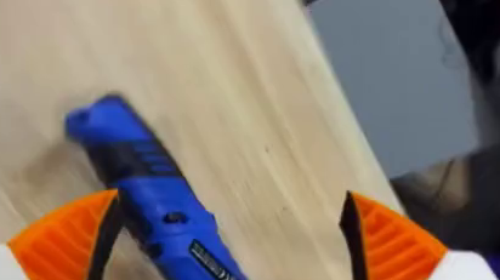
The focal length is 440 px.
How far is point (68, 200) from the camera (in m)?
0.300
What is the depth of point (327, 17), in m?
1.179
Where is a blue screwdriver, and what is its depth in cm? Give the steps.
Position in the image: (172, 262)
Endpoints: (144, 251), (204, 208)
Size in pixels = √((204 − 144)² + (251 − 208)²) = 74 px
Physical size ≈ 5.1 cm
Depth = focal length × physical size ÷ size in pixels = 440 × 5.1 ÷ 74 = 30.3 cm
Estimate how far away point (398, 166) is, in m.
1.248
